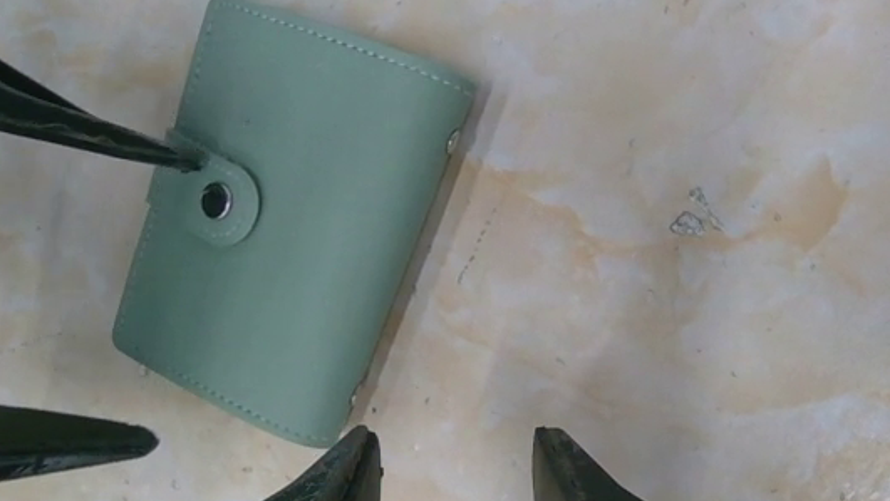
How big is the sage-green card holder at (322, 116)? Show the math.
Actual size ≈ 10.4 cm
Edges: (218, 403), (347, 32)
Size in pixels = √((347 - 218)² + (403 - 32)²) = 393 px
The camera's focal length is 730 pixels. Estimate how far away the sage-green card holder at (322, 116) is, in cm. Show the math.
Distance = focal length · actual size / size in pixels = 730 · 10.4 / 393 = 19.3 cm
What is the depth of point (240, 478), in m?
0.224
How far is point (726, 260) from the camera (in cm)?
17.3
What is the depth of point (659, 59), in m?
0.176
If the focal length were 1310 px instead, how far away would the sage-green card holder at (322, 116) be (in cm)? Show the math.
Distance = focal length · actual size / size in pixels = 1310 · 10.4 / 393 = 34.7 cm
